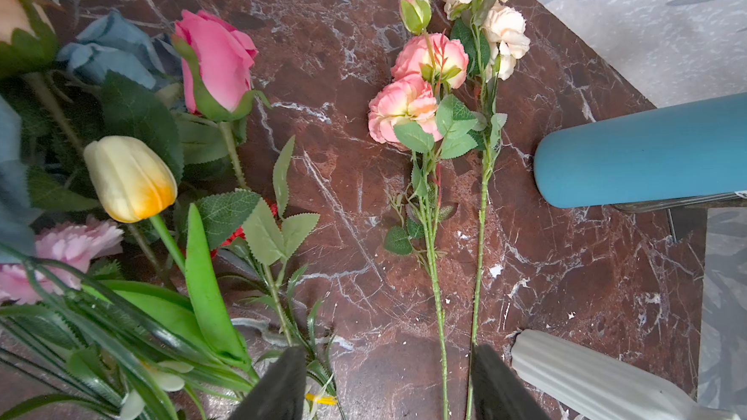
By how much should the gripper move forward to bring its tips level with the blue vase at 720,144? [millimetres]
The blue vase at 720,144: 167 mm.
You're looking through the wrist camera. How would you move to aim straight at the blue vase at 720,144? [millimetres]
Roughly 275 mm right and 19 mm up.
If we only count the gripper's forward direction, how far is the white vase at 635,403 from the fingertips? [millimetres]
The white vase at 635,403: 80 mm.
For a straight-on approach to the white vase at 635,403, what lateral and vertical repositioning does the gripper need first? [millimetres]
210 mm right and 167 mm down to line up with the white vase at 635,403.
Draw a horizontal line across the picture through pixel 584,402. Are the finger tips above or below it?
The finger tips appear above pixel 584,402 in the picture.
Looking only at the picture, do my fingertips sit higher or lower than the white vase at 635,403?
In the picture, the fingertips appear higher than the white vase at 635,403.
